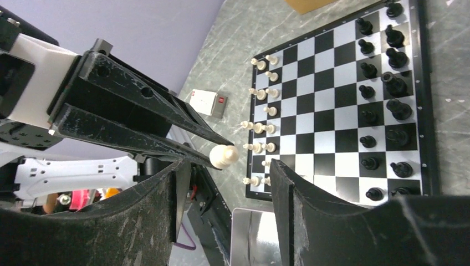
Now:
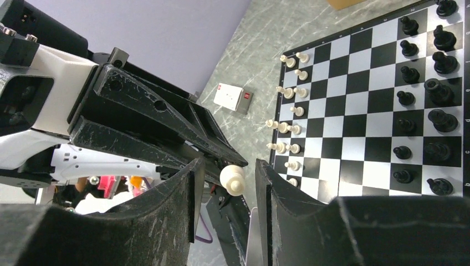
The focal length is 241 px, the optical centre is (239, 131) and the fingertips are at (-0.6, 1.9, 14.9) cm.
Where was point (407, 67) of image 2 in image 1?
[366, 63]
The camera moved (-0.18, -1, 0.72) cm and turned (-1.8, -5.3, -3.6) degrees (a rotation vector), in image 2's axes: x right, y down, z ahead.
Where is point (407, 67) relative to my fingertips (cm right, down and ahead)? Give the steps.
Same point in image 1: (366, 63)
Lens distortion: small
Corrected for the turn = (366, 63) rotated by (1.8, 5.3, 3.6) degrees = (402, 60)
Shift in y = 60 - 67 = -7 px, too small to triangulate
Estimated depth ~ 28.1 cm
Right of the camera ~ 19.9 cm
Down from the camera ~ -7.6 cm
From the fingertips = (right, down, depth) - fingertips = (19.9, -7.6, 28.1) - (-0.6, 1.9, 14.9) = (20.5, -9.5, 13.2) cm
Is that point where the fingertips would close? no
